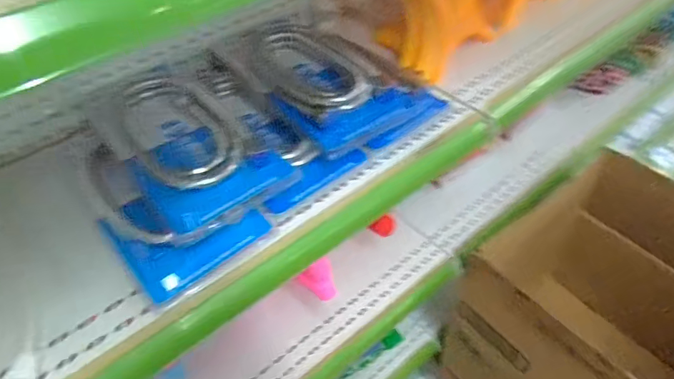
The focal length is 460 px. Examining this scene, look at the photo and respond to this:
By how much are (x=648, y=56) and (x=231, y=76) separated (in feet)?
3.905

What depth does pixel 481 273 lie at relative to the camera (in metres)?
0.805

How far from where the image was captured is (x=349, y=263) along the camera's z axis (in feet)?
2.750

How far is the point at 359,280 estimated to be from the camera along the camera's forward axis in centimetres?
81.7

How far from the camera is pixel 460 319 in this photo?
928 mm

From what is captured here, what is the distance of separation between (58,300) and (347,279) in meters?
0.468

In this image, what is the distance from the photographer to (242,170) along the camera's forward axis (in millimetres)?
470

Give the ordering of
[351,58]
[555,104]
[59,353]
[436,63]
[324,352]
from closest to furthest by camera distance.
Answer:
[59,353], [351,58], [436,63], [324,352], [555,104]

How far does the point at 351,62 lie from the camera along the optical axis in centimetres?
58.4

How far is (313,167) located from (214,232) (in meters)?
0.128

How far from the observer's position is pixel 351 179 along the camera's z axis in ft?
1.704

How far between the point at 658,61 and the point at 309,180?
4.239 ft

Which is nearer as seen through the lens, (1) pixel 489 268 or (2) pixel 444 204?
(1) pixel 489 268

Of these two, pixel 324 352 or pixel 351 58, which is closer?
pixel 351 58

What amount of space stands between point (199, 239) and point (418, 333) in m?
0.809

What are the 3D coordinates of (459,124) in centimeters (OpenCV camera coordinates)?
(15.6, -8.3, 58.7)

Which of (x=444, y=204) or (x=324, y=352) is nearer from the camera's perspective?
(x=324, y=352)

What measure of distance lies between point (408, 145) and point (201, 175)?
244 millimetres

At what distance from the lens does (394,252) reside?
2.807ft

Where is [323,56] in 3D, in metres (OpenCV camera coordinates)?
(-0.018, -0.173, 0.602)

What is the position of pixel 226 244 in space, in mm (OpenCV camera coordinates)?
(-109, 54, 459)

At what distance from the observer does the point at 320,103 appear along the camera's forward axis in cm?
53.3

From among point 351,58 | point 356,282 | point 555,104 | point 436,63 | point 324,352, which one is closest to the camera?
point 351,58
